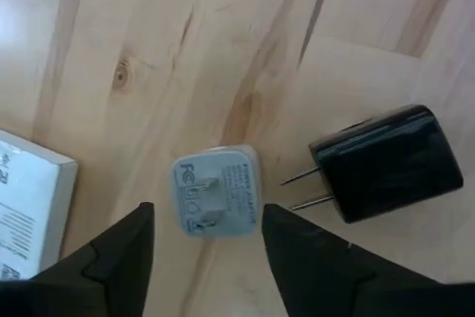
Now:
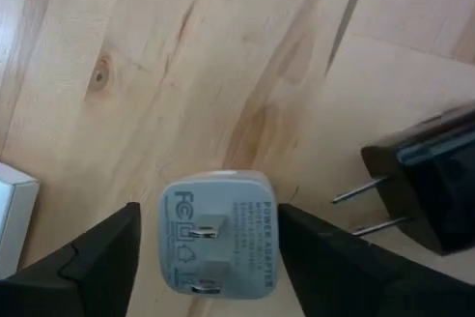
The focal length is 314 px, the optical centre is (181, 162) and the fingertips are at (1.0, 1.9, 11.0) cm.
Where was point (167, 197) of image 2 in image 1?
[175, 170]
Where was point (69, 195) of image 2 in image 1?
[102, 171]
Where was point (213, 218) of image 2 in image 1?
[208, 179]
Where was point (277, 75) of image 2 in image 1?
[260, 69]
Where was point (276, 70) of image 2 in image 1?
[259, 65]
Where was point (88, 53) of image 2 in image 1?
[110, 56]
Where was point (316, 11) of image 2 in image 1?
[288, 17]
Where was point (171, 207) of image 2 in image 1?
[179, 176]
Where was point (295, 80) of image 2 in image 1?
[274, 73]
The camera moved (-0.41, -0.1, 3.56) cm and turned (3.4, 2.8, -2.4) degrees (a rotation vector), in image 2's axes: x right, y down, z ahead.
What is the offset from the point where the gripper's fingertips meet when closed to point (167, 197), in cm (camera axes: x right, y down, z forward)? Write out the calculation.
In image 1: (175, 170)
Lens distortion: small
Without the rotation = (175, 170) rotated by (-3.4, -2.8, 2.4) degrees = (159, 188)
Shift in y = 188 - 197 = -9 px, too small to triangulate
Estimated depth ≈ 9.1 cm
Right of the camera = (x - centre x) * depth / focal length = (167 - 181) * 9.1 / 314 = -0.4 cm
Down from the camera = (y - centre y) * depth / focal length = (197 - 162) * 9.1 / 314 = 1.0 cm
Offset = (right, down, depth) - fingertips = (-0.4, 1.0, 9.1) - (1.0, 1.9, 11.0) = (-1.4, -0.9, -1.9) cm
Would the fingertips close on that exact spot? maybe
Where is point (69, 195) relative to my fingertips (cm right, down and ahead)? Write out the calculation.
In image 1: (102, 171)
Lens distortion: small
Without the rotation = (102, 171) rotated by (-3.4, -2.8, 2.4) degrees = (84, 186)
Shift in x = 84 - 69 = 15 px
Pixels from centre = 84 - 181 = -97 px
Depth = (focal length * move right - pixels from centre * move ahead) / shift = (314 * (-0.41) - (-97) * 3.56) / 15 = (-128.74 - (-345.32)) / 15 = 216.58 / 15 = 14.4 cm
Right of the camera = (x - centre x) * depth / focal length = (69 - 181) * 14.4 / 314 = -5.1 cm
Down from the camera = (y - centre y) * depth / focal length = (195 - 162) * 14.4 / 314 = 1.5 cm
Offset = (right, down, depth) - fingertips = (-5.1, 1.5, 14.4) - (1.0, 1.9, 11.0) = (-6.1, -0.4, 3.4) cm
Would the fingertips close on that exact spot? no
